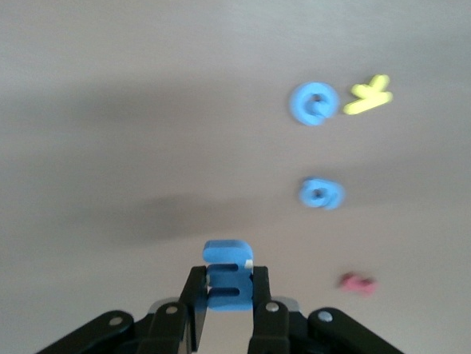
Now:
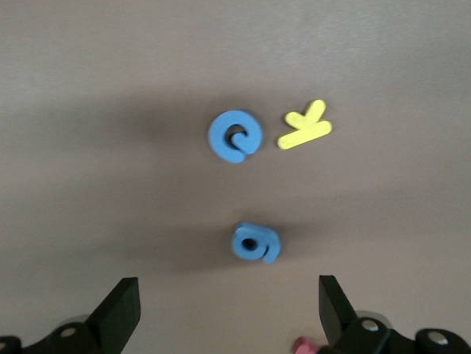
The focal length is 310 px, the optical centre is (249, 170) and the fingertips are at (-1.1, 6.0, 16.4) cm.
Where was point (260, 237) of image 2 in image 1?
[327, 187]
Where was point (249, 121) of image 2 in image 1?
[327, 92]
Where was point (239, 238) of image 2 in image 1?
[310, 189]
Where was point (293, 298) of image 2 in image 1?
[347, 239]
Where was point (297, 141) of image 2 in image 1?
[363, 108]
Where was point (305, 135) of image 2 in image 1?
[370, 103]
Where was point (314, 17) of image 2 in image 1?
[381, 7]
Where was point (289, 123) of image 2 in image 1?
[357, 93]
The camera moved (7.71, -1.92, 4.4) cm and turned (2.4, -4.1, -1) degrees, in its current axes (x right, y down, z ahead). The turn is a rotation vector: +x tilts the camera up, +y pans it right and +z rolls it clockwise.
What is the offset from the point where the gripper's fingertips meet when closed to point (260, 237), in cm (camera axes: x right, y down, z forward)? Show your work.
Same point in image 1: (327, 187)
Lens distortion: small
Corrected for the turn = (327, 187) rotated by (-2.4, 4.1, 1) degrees = (351, 202)
Disparity in x = 351 - 260 = 91 px
Pixels from centre = 351 - 249 = 102 px
Depth = (focal length * move right - pixels from centre * move ahead) / disparity = (310 * 7.71 - 102 * 4.4) / 91 = (2390.1 - 448.8) / 91 = 1941.3 / 91 = 21.3 cm
Right of the camera = (x - centre x) * depth / focal length = (260 - 249) * 21.3 / 310 = 0.8 cm
Down from the camera = (y - centre y) * depth / focal length = (237 - 170) * 21.3 / 310 = 4.6 cm
Offset = (right, down, depth) - fingertips = (0.8, 4.6, 21.3) - (-1.1, 6.0, 16.4) = (1.9, -1.4, 4.9) cm
Between the fingers? no
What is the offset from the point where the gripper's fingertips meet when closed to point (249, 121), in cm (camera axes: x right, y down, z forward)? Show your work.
Same point in image 1: (327, 92)
Lens distortion: small
Corrected for the turn = (327, 92) rotated by (-2.4, 4.1, 1) degrees = (351, 106)
Disparity in x = 351 - 249 = 102 px
Pixels from centre = 351 - 249 = 102 px
Depth = (focal length * move right - pixels from centre * move ahead) / disparity = (310 * 7.71 - 102 * 4.4) / 102 = (2390.1 - 448.8) / 102 = 1941.3 / 102 = 19.0 cm
Right of the camera = (x - centre x) * depth / focal length = (249 - 249) * 19.0 / 310 = 0.0 cm
Down from the camera = (y - centre y) * depth / focal length = (121 - 170) * 19.0 / 310 = -3.0 cm
Offset = (right, down, depth) - fingertips = (0.0, -3.0, 19.0) - (-1.1, 6.0, 16.4) = (1.1, -9.0, 2.6) cm
Between the fingers? no
